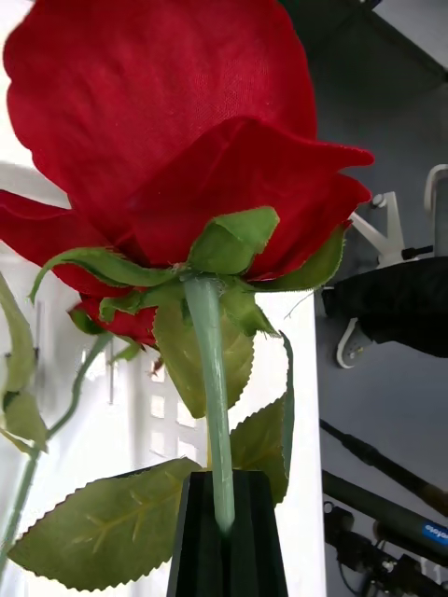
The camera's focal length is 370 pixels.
Camera distance of point <389, 199>? Answer in a sentence. Answer: Looking through the camera, point <389, 199> is about 5.7 feet away.
What depth does the camera see point <374, 74> at? Answer in a sentence. Answer: Seen from the camera, point <374, 74> lies at a depth of 6.3 feet.
So how far away from us is point <49, 427> in this picture? Answer in a sentence. Answer: The estimated depth of point <49, 427> from the camera is 0.8 feet.
Point <421, 33> vs point <335, 118>: is the first one nearer the camera? Return a boolean. Answer: false
the camera and point <416, 47> more than 4 feet apart? Return a boolean. Answer: true
